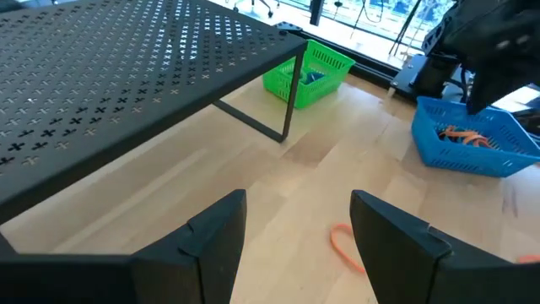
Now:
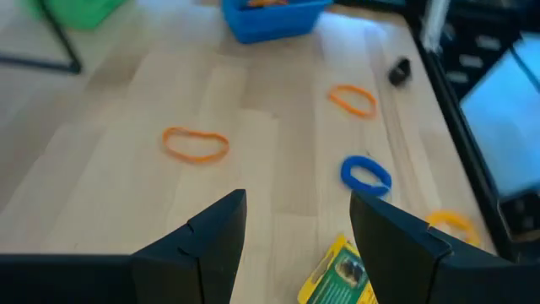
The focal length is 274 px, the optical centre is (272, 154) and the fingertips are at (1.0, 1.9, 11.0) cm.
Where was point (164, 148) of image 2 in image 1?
[330, 240]
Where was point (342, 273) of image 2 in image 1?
out of view
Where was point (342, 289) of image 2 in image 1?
out of view
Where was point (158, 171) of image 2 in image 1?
[319, 261]
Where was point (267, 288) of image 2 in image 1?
out of view
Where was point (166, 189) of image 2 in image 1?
[321, 284]
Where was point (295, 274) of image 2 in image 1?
out of view
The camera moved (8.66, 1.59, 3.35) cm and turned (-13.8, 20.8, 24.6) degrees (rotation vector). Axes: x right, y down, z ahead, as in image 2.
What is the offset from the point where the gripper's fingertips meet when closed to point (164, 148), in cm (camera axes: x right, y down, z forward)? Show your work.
In image 1: (330, 240)
Lens distortion: small
With the camera's turn undone = (330, 240) rotated by (13.8, -20.8, -24.6) degrees = (247, 162)
Shift in x = 247 - 164 = 83 px
Pixels from centre = 247 - 272 = -25 px
Depth = (focal length * move right - pixels from centre * move ahead) / shift = (274 * 8.66 - (-25) * 3.35) / 83 = (2372.84 - (-83.75)) / 83 = 2456.59 / 83 = 29.6 cm
Right of the camera = (x - centre x) * depth / focal length = (164 - 272) * 29.6 / 274 = -11.7 cm
Down from the camera = (y - centre y) * depth / focal length = (148 - 154) * 29.6 / 274 = -0.6 cm
Offset = (right, down, depth) - fingertips = (-11.7, -0.6, 29.6) - (1.0, 1.9, 11.0) = (-12.7, -2.5, 18.6) cm
Between the fingers? no
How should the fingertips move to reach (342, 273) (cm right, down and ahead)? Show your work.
In image 1: out of view, so can't triangulate
Depth ~ 23.3 cm
Right of the camera = (x - centre x) * depth / focal length = (342 - 272) * 23.3 / 274 = 6.0 cm
Down from the camera = (y - centre y) * depth / focal length = (273 - 154) * 23.3 / 274 = 10.1 cm
Offset = (right, down, depth) - fingertips = (6.0, 10.1, 23.3) - (1.0, 1.9, 11.0) = (5.0, 8.2, 12.3) cm
Between the fingers? no
